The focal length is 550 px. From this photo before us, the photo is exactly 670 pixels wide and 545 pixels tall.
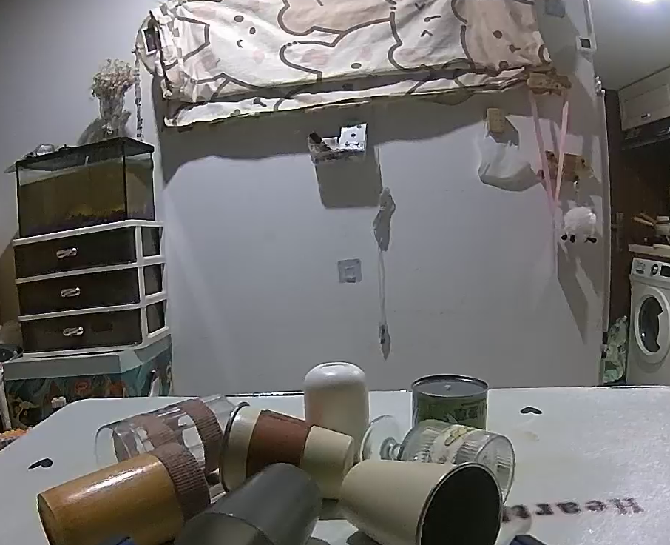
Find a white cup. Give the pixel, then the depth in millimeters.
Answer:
(336, 400), 491 millimeters

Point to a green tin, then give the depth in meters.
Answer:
(449, 400), 0.480 meters

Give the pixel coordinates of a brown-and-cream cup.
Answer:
[287, 452]

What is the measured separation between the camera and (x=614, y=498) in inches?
16.50

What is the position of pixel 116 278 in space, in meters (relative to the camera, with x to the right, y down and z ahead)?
(-0.487, -0.002, 1.179)

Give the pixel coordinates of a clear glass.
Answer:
(461, 452)

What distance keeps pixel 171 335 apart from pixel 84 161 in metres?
0.51

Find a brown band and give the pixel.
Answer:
(205, 430)

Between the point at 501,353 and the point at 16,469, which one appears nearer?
the point at 16,469

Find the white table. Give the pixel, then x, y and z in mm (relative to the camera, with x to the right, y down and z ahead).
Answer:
(655,463), at (339, 178, 483)

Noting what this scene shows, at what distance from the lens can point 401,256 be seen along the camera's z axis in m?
1.36

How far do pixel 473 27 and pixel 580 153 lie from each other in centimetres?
41.1

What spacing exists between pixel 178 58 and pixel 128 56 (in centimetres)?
17.7

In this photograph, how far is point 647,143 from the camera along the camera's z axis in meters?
2.98

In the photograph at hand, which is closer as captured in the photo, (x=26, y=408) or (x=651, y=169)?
(x=26, y=408)

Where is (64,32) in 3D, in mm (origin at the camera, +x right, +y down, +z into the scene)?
(-749, -741, 1361)

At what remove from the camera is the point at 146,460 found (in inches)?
14.94

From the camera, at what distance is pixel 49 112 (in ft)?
4.52

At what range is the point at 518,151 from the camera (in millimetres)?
1313

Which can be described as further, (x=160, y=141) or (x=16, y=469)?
(x=160, y=141)

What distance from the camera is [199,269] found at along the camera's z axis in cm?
139.0

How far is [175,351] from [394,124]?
804 mm

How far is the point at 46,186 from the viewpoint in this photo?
1.21 m
